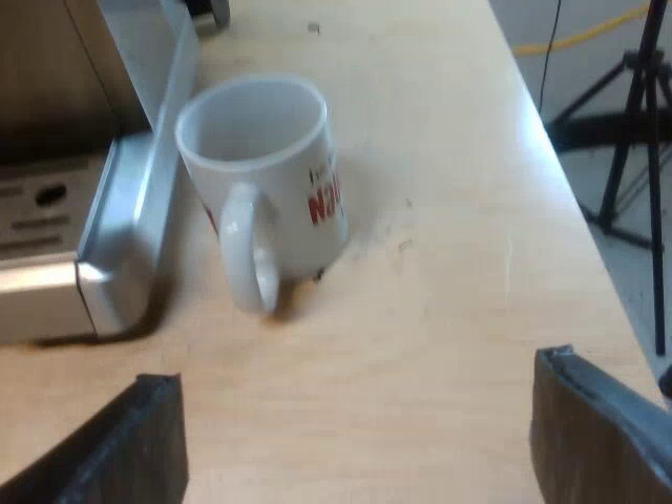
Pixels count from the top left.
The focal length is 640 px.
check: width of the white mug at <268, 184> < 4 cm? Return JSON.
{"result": false}
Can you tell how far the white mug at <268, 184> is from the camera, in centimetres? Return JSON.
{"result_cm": 32.7}
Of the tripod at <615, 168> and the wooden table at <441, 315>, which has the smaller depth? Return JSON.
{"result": "wooden table"}
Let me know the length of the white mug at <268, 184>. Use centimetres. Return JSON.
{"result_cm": 12.4}
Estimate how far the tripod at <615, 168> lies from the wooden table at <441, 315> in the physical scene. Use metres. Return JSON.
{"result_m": 1.104}
